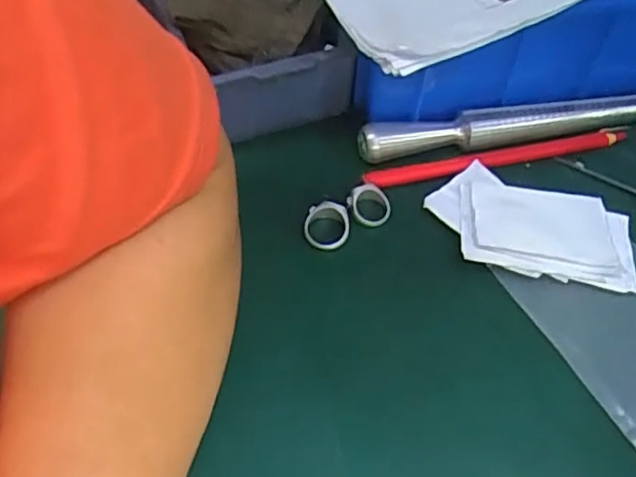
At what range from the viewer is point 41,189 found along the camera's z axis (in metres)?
0.186

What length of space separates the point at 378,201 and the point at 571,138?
128mm

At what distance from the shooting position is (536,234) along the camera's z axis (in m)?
0.321

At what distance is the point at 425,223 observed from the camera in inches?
13.22

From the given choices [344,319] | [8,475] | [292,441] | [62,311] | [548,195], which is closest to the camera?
[8,475]

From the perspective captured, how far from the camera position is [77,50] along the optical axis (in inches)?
6.91

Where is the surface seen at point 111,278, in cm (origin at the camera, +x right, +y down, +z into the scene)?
(-7.3, 1.4, 22.6)

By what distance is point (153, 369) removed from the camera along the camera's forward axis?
0.223 m

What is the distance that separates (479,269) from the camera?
0.314m

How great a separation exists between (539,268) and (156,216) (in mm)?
189

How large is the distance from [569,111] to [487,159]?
0.063 m

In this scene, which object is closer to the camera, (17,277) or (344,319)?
(17,277)

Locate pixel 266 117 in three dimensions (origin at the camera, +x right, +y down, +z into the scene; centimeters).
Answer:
(-2.9, -7.0, 36.7)

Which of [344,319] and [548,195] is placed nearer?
[344,319]

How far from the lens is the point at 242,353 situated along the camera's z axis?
0.291 m

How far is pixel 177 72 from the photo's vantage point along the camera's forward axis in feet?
0.739

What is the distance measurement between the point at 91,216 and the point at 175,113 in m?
0.044

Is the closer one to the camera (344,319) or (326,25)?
(344,319)

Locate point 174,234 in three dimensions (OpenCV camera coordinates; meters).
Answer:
(-0.053, -0.001, 0.236)

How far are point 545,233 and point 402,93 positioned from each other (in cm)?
11.6

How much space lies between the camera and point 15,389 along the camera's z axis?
0.215m

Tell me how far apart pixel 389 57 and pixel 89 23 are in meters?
0.143

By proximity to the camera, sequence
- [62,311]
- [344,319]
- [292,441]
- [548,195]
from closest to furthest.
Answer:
[62,311]
[292,441]
[344,319]
[548,195]
